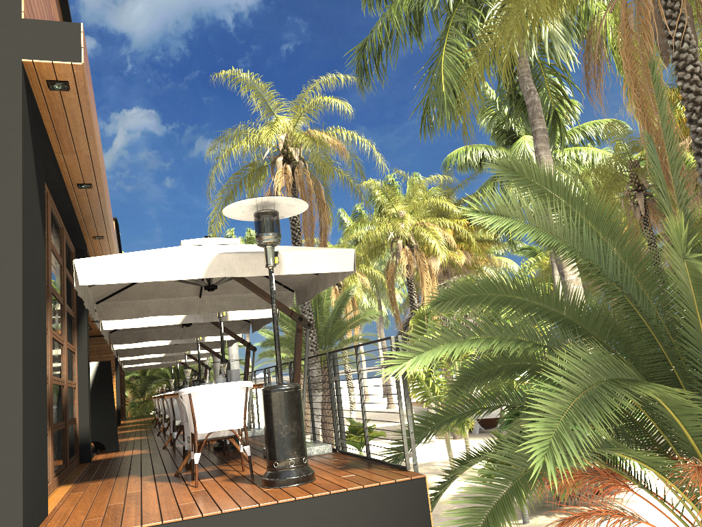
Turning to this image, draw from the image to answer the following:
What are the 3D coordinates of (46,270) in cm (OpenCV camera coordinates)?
(-288, 17, 576)

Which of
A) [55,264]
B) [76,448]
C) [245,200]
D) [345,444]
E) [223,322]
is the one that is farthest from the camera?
[223,322]

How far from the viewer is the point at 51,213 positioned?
634 cm

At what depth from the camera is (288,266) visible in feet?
17.7

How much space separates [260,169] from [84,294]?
53.7 feet

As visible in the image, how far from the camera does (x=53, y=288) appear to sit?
6.13m

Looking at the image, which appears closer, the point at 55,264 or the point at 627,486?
the point at 627,486

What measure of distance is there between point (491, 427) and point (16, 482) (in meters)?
21.6

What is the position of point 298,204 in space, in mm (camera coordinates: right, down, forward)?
(-432, -387, 5006)

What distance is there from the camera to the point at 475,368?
21.1 ft

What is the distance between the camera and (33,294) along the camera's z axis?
410 cm

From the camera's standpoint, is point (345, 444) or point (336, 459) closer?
point (336, 459)

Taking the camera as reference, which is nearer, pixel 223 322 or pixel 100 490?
pixel 100 490

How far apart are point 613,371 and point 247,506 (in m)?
2.43

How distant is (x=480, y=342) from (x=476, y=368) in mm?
1991

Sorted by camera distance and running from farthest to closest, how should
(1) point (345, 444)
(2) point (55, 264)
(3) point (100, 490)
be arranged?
(2) point (55, 264)
(1) point (345, 444)
(3) point (100, 490)

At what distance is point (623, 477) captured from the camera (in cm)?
519

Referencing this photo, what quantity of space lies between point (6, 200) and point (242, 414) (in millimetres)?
2478

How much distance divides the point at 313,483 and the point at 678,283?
9.41 feet

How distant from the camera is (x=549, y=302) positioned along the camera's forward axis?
5523 mm

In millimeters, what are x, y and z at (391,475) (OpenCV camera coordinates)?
(289, 1609, 4385)

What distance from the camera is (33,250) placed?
417 centimetres

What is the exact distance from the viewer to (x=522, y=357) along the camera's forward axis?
19.8 feet
